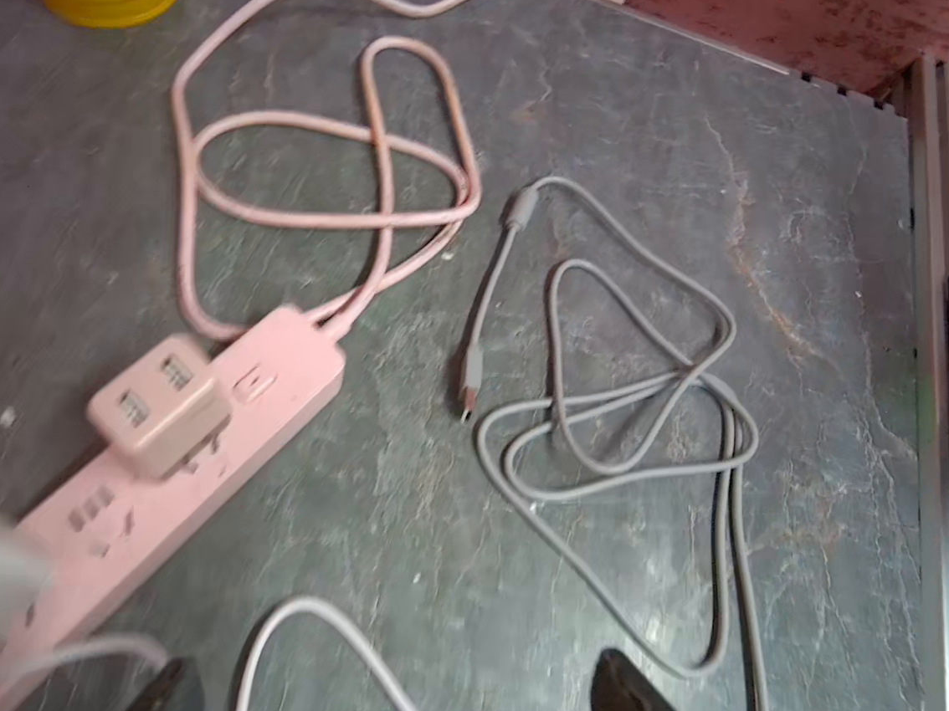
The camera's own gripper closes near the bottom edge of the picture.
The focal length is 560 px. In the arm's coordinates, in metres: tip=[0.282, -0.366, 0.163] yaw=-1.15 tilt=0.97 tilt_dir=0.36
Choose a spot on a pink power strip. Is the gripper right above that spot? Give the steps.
Pink power strip: pixel (84, 539)
Where the gripper would land: (363, 683)
Offset right in the image: about -0.109 m
Offset up in the image: about 0.045 m
Image right, in the arm's axes = (cos(yaw), sin(yaw)) = (cos(-1.15), sin(-1.15)) = (0.408, -0.913)
Image up, in the arm's axes = (-sin(yaw), cos(yaw)) = (0.913, 0.408)
Move = offset right * image right + offset up * image up = -0.109 * (0.408, -0.913) + 0.045 * (0.913, 0.408) = (-0.003, 0.118) m
Goal = tip + move = (0.282, -0.366) + (-0.003, 0.118) = (0.279, -0.248) m
Distance to move = sqrt((-0.003)^2 + 0.118^2) = 0.118 m
Lined up (within 0.02 m)? 0.118 >= 0.02, so no
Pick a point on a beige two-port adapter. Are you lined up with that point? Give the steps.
Beige two-port adapter: pixel (159, 405)
Where the gripper would land: (363, 683)
Offset right in the image: about -0.075 m
Offset up in the image: about 0.080 m
Image right, in the arm's axes = (cos(yaw), sin(yaw)) = (cos(-1.15), sin(-1.15)) = (0.408, -0.913)
Image up, in the arm's axes = (-sin(yaw), cos(yaw)) = (0.913, 0.408)
Move = offset right * image right + offset up * image up = -0.075 * (0.408, -0.913) + 0.080 * (0.913, 0.408) = (0.042, 0.101) m
Goal = tip + move = (0.282, -0.366) + (0.042, 0.101) = (0.324, -0.265) m
Distance to move = sqrt(0.042^2 + 0.101^2) = 0.109 m
Lined up (within 0.02 m)? 0.109 >= 0.02, so no
